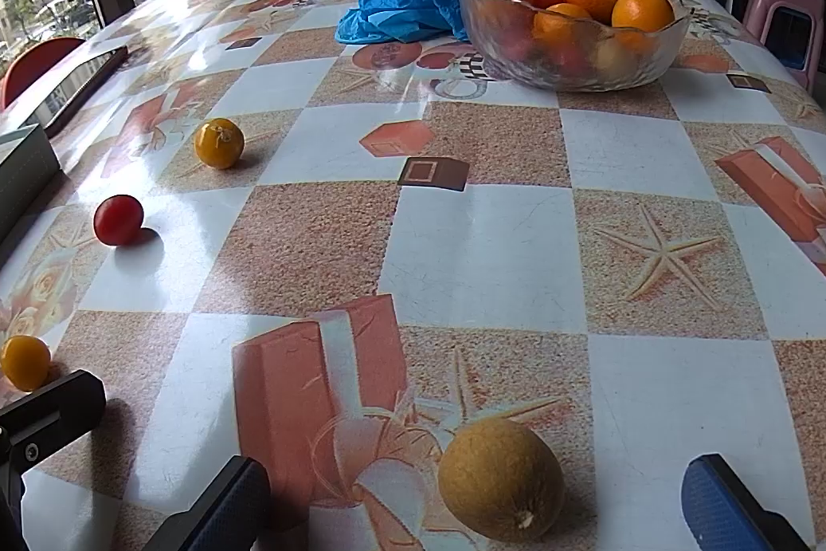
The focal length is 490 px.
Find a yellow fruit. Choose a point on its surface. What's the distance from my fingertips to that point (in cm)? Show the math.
Where the fingertips would meet: at (478, 458), depth ≈ 12.9 cm
Yellow fruit: at (501, 482), depth ≈ 9.2 cm
Ahead = object depth - fingertip depth = 9.2 - 12.9 = -3.7 cm
Right of the fingertips ≈ 0.4 cm
Down from the fingertips ≈ -0.6 cm
Distance = √(ahead² + right² + down²) = √((-3.7)² + 0.4² + (-0.6)²) = 3.8 cm
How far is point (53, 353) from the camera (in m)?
0.136
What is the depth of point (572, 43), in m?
0.191
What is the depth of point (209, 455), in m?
0.117
